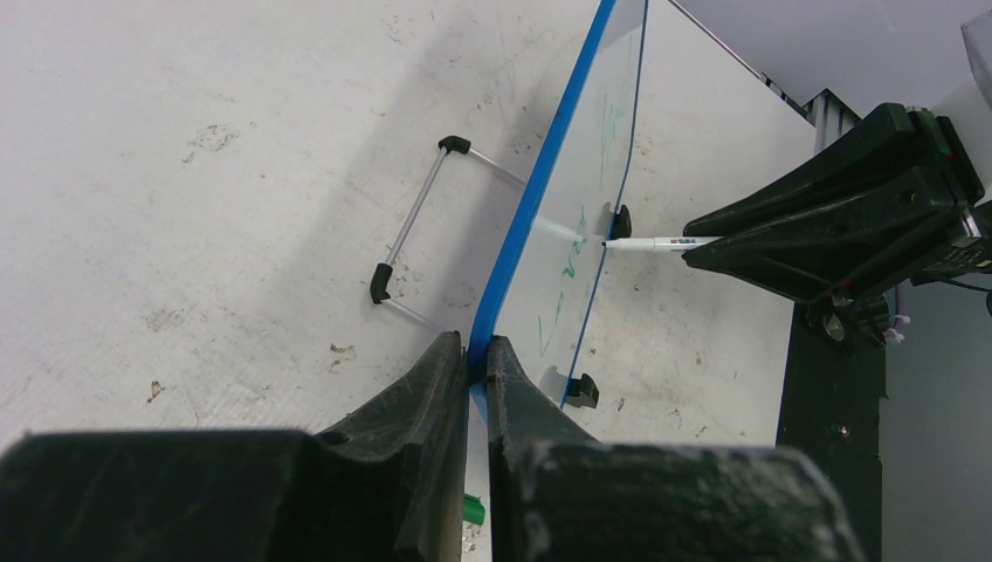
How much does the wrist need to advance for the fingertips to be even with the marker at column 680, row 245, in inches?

5.4

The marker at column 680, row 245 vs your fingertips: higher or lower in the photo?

higher

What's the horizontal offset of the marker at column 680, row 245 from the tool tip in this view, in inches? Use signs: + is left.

-4.7

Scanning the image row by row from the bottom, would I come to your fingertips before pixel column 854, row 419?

no

